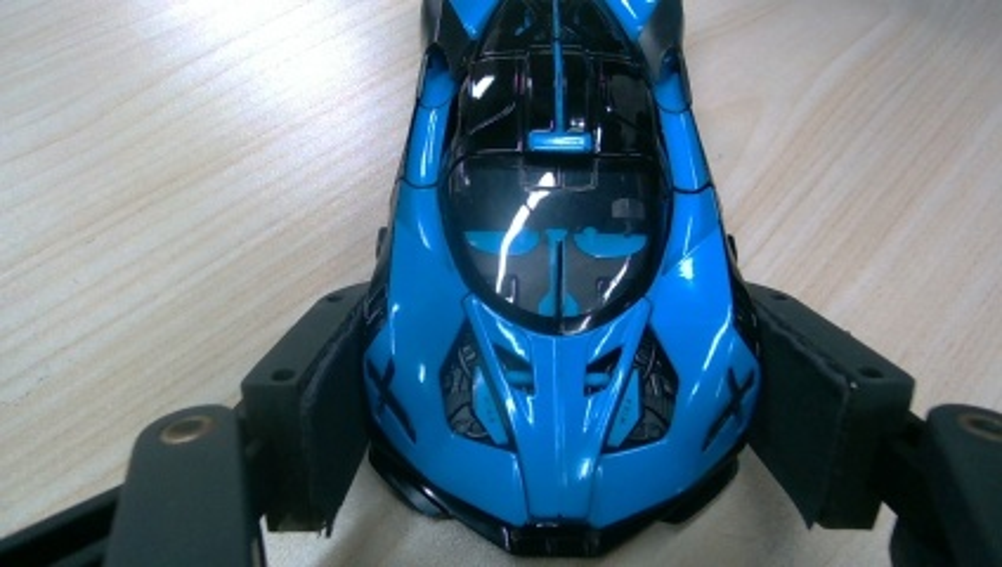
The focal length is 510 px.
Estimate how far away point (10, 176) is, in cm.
13.5
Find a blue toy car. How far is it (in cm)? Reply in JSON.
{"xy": [561, 360], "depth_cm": 7.7}
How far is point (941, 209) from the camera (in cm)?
13.2
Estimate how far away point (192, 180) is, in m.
0.135
